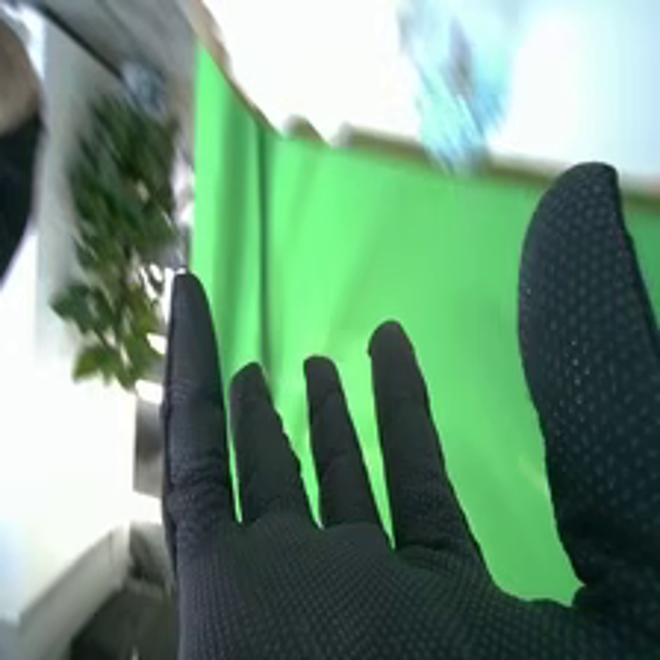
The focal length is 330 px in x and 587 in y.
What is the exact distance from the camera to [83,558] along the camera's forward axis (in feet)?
8.593

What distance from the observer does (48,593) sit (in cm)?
231.2

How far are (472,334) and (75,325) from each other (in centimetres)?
266.7

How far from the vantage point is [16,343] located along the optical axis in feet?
6.593

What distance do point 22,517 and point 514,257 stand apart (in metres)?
2.881

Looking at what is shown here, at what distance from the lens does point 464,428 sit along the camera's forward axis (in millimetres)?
1037

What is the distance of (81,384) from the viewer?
2.470m

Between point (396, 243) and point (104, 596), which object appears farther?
point (104, 596)

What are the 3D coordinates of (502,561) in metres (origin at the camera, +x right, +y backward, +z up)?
(0.536, -1.047, -0.417)

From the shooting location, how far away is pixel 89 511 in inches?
104.66

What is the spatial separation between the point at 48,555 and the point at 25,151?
1.842m

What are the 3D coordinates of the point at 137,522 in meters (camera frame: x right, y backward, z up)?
(-1.835, -3.091, -1.030)

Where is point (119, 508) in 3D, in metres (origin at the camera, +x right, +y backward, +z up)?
(-1.949, -3.009, -0.928)

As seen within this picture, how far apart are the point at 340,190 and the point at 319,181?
0.076m

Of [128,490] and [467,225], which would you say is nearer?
[467,225]

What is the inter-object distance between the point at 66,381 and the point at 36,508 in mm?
490

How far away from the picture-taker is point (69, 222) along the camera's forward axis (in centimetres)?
226.1

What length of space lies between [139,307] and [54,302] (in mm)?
501

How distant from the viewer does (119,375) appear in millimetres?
2427

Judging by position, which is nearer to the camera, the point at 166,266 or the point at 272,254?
the point at 272,254

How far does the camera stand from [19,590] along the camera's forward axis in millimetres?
2126
